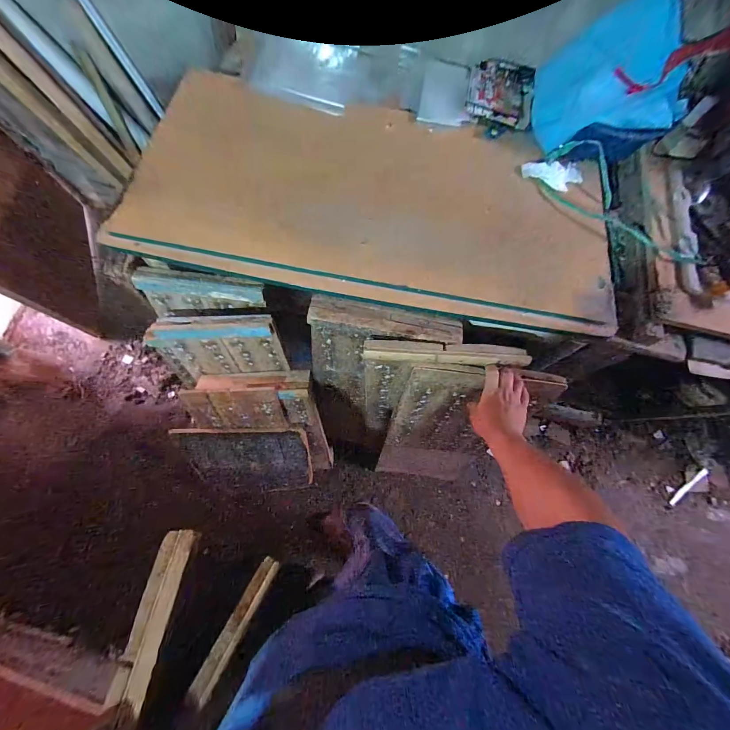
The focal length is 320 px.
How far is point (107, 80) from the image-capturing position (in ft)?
3.43

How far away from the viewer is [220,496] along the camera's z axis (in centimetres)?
109.6

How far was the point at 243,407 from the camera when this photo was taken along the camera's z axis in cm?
88.1

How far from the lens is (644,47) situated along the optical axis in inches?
25.58

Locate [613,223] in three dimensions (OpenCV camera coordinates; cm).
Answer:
(57.0, -32.4, 73.8)

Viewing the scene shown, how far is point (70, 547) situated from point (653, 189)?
223.8cm

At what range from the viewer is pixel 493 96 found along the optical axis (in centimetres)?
77.7

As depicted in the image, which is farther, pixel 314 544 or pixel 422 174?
pixel 314 544

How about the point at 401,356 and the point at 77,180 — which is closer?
the point at 401,356

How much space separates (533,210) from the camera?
69.0 centimetres

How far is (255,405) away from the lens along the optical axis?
0.89 m

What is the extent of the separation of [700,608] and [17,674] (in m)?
2.46

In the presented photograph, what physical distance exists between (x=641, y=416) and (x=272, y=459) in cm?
144.0

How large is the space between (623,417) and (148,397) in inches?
77.90

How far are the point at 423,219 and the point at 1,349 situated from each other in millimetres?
1914

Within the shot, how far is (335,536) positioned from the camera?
1.23m

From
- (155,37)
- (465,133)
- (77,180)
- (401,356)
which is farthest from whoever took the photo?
(77,180)

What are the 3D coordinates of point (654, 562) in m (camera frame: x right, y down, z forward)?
(1.133, 0.771, 1.260)

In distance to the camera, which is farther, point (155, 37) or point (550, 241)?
point (155, 37)

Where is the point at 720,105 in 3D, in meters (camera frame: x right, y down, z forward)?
(0.716, -0.525, 0.650)

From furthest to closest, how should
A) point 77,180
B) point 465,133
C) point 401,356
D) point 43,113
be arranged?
1. point 77,180
2. point 43,113
3. point 465,133
4. point 401,356

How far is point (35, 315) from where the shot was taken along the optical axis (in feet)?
5.30

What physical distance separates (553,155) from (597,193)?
0.14 meters
